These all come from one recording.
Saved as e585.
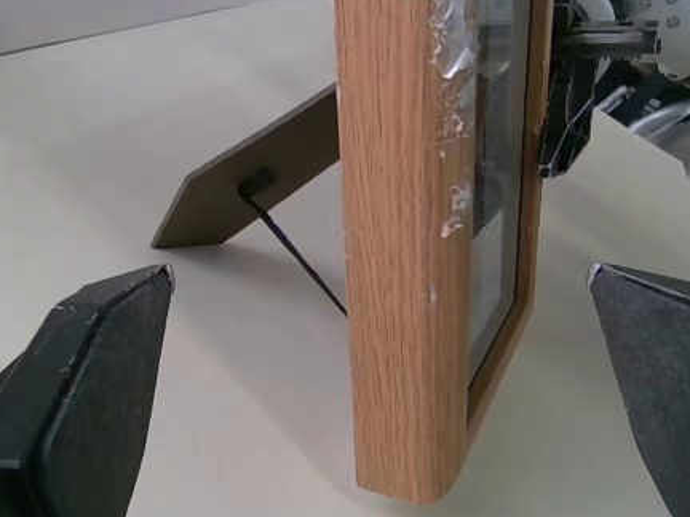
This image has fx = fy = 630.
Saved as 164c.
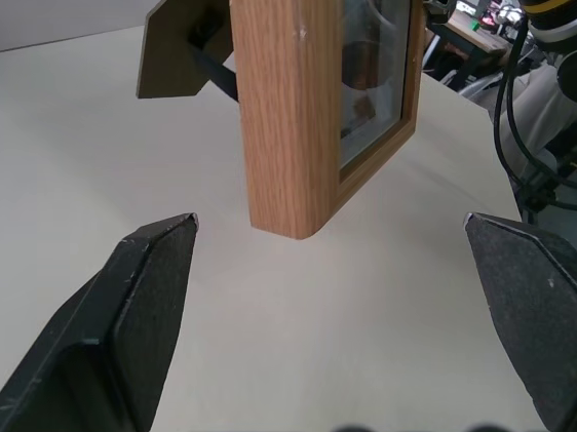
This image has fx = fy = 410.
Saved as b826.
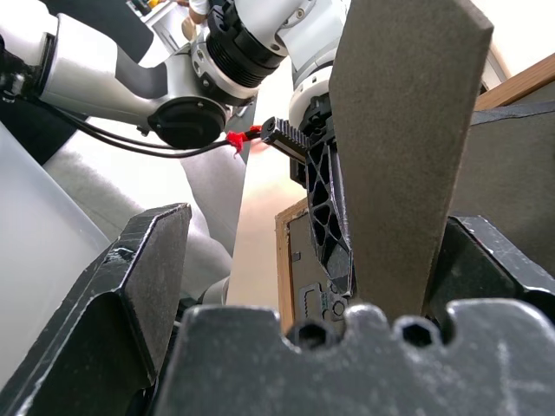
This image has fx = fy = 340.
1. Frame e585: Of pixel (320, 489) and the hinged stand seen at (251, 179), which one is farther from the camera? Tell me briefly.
The hinged stand seen at (251, 179), I'd say.
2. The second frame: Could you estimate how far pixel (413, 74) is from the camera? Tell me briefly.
Pixel (413, 74) sits about 19.9 centimeters away.
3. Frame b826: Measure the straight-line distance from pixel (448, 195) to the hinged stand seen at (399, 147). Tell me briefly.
About 1.4 centimeters, straight-line.
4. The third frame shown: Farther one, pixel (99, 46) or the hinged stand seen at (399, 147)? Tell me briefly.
Pixel (99, 46) is further.
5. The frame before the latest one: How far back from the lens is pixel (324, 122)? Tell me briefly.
It's roughly 11.8 centimeters from the lens.
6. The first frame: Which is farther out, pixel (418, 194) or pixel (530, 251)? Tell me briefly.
It's pixel (530, 251).
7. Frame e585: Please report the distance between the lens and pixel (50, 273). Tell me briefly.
19.0 centimeters.
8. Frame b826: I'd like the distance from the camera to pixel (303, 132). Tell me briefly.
Its depth is about 18.4 centimeters.
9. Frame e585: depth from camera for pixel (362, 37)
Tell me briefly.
Close to 12.2 centimeters.
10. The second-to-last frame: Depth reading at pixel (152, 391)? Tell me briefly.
It's about 7.4 centimeters away.
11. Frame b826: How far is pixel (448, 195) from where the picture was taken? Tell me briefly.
7.2 centimeters, roughly.
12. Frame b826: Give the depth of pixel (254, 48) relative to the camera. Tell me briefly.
It's about 23.7 centimeters away.
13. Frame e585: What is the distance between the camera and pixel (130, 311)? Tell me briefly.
8.3 centimeters from the camera.
